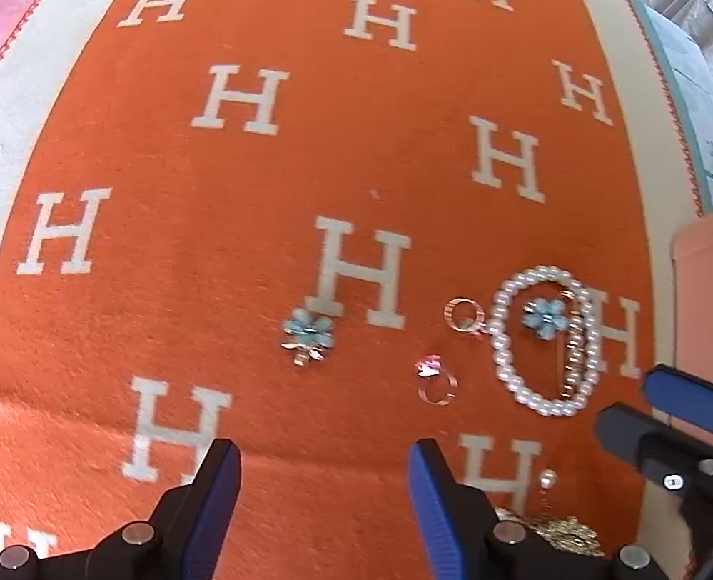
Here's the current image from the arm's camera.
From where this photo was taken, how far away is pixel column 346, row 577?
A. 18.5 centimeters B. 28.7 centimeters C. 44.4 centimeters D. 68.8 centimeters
A. 18.5 centimeters

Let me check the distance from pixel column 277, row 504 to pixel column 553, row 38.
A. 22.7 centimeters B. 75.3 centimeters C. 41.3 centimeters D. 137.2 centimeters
C. 41.3 centimeters

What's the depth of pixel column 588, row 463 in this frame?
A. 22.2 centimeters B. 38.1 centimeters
A. 22.2 centimeters

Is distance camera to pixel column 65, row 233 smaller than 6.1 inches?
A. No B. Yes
A. No

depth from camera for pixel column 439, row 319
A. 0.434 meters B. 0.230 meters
B. 0.230 meters

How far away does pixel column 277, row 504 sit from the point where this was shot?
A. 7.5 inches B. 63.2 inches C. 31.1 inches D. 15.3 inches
A. 7.5 inches

